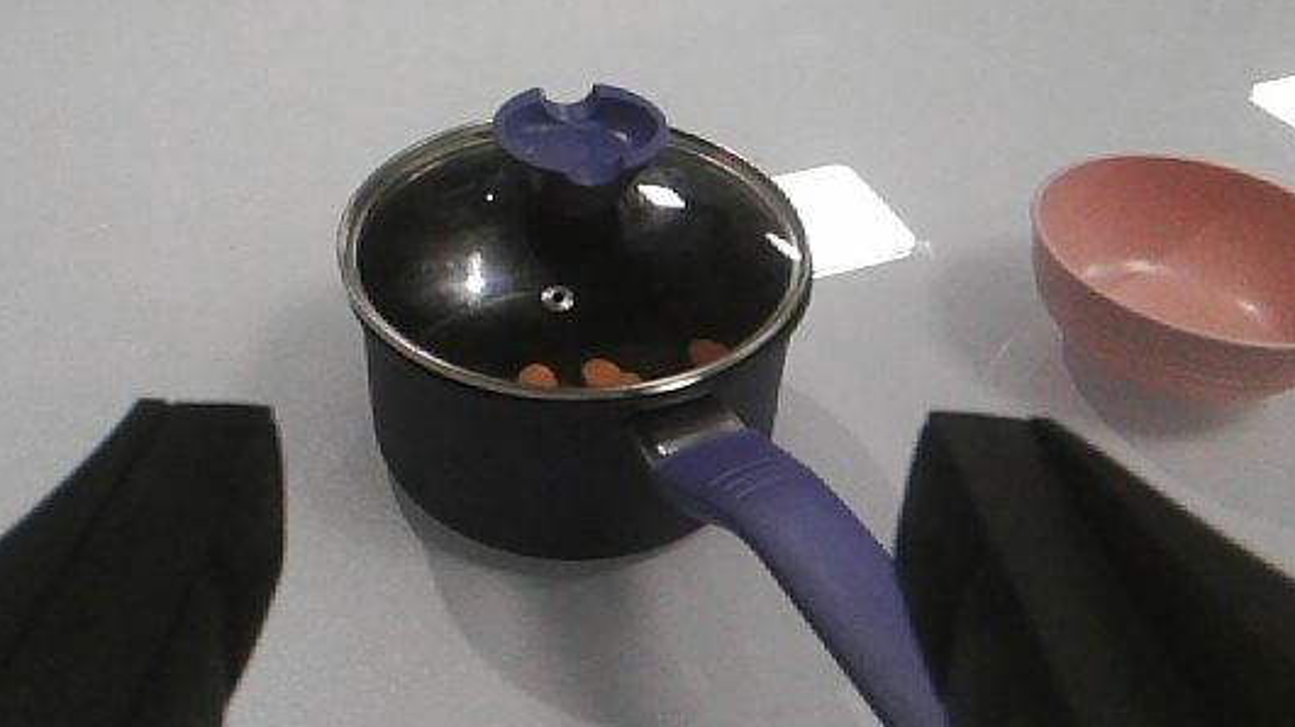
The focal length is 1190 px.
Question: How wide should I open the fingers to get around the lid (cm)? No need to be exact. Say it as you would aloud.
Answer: ten centimetres

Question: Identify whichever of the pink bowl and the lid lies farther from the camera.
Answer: the pink bowl

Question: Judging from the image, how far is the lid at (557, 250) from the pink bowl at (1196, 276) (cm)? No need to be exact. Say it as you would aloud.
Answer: thirty-one centimetres

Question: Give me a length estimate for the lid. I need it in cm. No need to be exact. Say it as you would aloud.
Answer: seventeen centimetres

